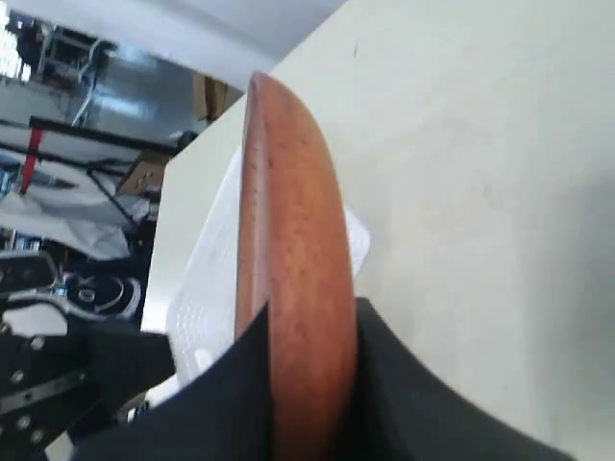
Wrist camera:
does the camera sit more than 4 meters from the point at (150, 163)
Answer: nope
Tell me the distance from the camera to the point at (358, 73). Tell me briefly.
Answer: Looks like 0.485 meters.
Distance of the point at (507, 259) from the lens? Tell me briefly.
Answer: 0.305 meters from the camera.
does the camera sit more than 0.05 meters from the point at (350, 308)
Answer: yep
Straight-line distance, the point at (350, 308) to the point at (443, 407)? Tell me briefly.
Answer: Just about 0.024 meters.
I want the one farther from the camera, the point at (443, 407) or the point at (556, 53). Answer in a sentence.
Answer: The point at (556, 53) is more distant.
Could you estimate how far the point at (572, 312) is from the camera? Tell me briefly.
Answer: Looks like 0.267 meters.
